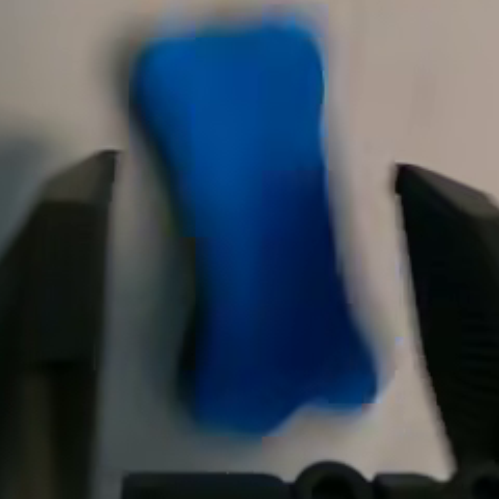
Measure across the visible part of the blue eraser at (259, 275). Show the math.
Actual span ~ 7.9 cm
Endpoints: (217, 24), (284, 420)
Span in the image = sqrt((284 - 217)**2 + (420 - 24)**2) = 402 px
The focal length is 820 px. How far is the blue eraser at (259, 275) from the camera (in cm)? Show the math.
Distance = focal length * actual span / span in the image = 820 * 7.9 / 402 = 16.1 cm
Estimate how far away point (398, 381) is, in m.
0.174
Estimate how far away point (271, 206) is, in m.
0.161
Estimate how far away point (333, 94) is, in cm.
17.2
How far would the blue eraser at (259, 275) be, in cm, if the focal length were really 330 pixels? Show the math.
Distance = focal length * actual span / span in the image = 330 * 7.9 / 402 = 6.5 cm
